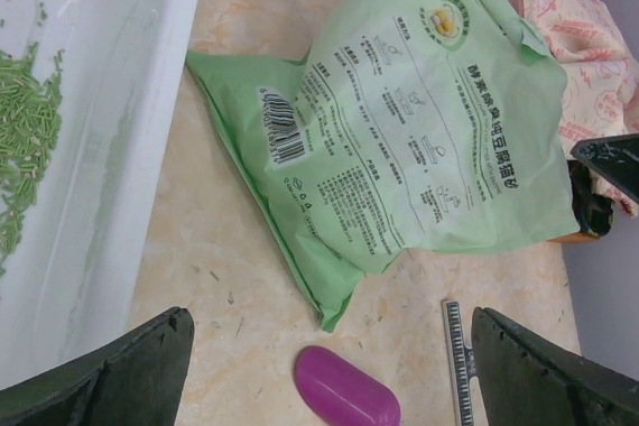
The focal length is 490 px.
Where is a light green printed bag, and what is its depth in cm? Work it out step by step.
Position in the image: (390, 135)
Endpoints: (253, 195), (560, 68)
Span in the image = √((560 − 253)² + (195 − 68)²) = 332 px
Physical span ≈ 27.4 cm
Depth = focal length × physical span / span in the image = 490 × 27.4 / 332 = 40.4 cm
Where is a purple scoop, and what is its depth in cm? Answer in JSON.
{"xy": [353, 403], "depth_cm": 42.5}
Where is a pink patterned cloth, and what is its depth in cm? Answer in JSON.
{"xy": [604, 94], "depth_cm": 57.5}
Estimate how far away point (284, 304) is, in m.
0.43
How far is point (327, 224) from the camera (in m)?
0.39
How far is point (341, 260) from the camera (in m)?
0.42
